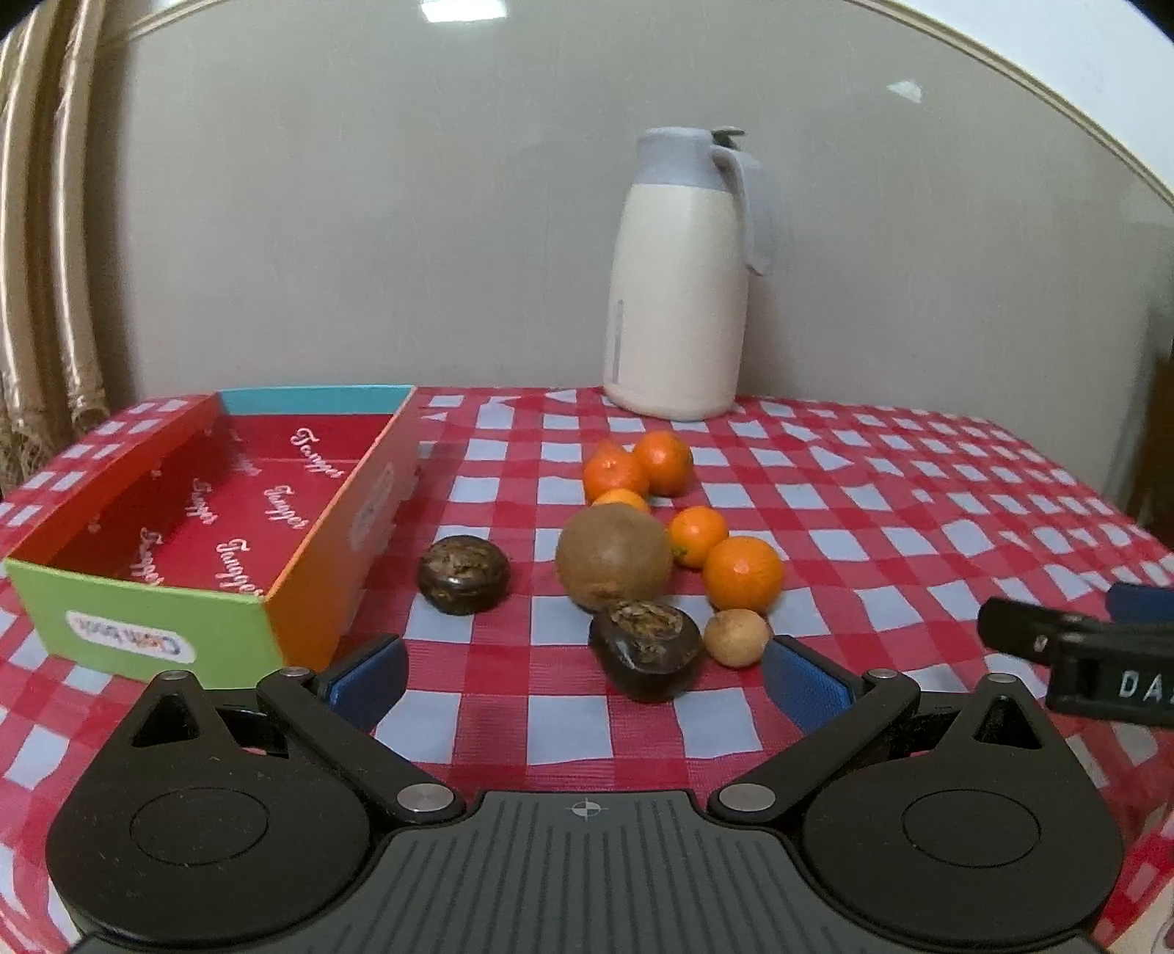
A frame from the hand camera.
<question>If the orange at (743, 568) were packed so it is in the same image column as the dark round fruit at (462, 574), would that mean pushing it left? Format: JSON</question>
<answer>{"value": "yes"}</answer>
<question>If the photo were rotated 180 degrees, which side would the box at (221, 548) end up on, right or left? Format: JSON</question>
<answer>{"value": "right"}</answer>
<question>Is a rightward move in the image the correct choice for getting from the dark round fruit at (462, 574) to the orange at (743, 568)? Format: JSON</question>
<answer>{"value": "yes"}</answer>
